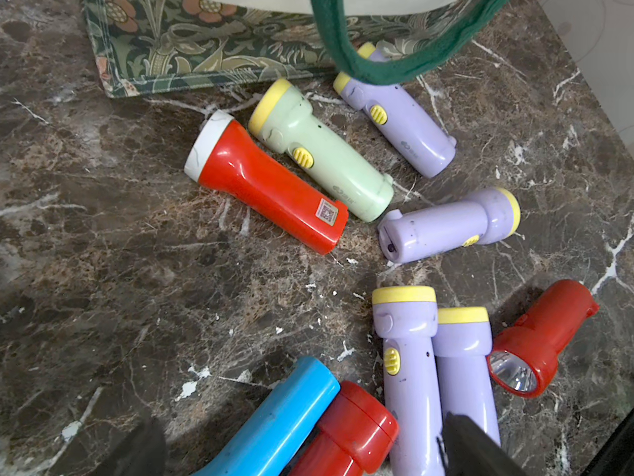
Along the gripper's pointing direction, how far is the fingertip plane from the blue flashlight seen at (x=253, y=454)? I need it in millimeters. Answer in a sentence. The forward distance from the fingertips along the gripper's pointing direction to the blue flashlight seen at (x=253, y=454) is 55 mm.
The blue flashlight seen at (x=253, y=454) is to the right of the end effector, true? No
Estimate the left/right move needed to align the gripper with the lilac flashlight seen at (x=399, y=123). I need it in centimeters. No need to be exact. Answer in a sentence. Laterally, the lilac flashlight seen at (x=399, y=123) lies away from the gripper tips by 9 cm to the right.
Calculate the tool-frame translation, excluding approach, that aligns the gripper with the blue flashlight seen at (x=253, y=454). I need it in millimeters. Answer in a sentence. In the gripper's own frame, pointing the fingers straight at the blue flashlight seen at (x=253, y=454) calls for a shift of 27 mm to the left and 93 mm down.
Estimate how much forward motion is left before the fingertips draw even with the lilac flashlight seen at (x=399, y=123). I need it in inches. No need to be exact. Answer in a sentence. The along-axis distance from the fingertips to the lilac flashlight seen at (x=399, y=123) works out to 10 in.
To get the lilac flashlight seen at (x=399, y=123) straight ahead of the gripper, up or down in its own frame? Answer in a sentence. To aim directly at the lilac flashlight seen at (x=399, y=123), the end effector must shift, in its own frame, up.
